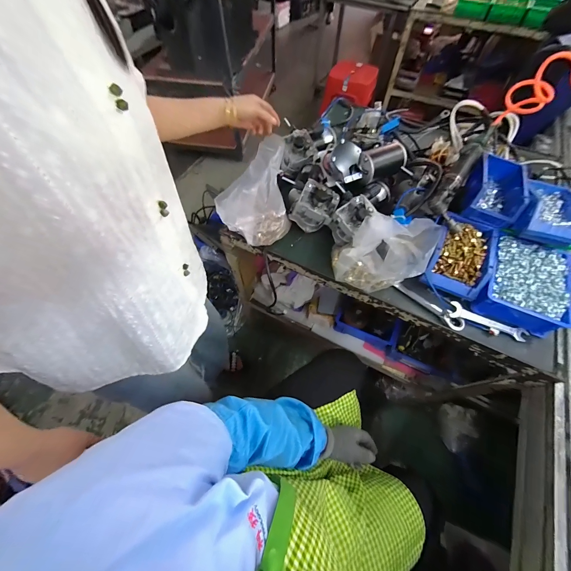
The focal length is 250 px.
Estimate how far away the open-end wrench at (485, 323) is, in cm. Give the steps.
Edge pixels: (446, 310), (523, 342)
Actual size across the view ≈ 17.4 cm
Apparent size = √((523 - 446)² + (342 - 310)²) = 83 px
Distance = focal length × actual size / apparent size = 250 × 17.4 / 83 = 52.4 cm
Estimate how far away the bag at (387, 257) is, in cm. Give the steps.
Edge pixels: (332, 250), (434, 249)
Actual size across the view ≈ 21.1 cm
Apparent size = √((434 - 332)² + (250 - 249)²) = 102 px
Distance = focal length × actual size / apparent size = 250 × 21.1 / 102 = 51.7 cm
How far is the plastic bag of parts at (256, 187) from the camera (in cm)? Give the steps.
Edge pixels: (266, 136), (266, 245)
Actual size across the view ≈ 23.4 cm
Apparent size = 245 - 136 = 109 px
Distance = focal length × actual size / apparent size = 250 × 23.4 / 109 = 53.7 cm
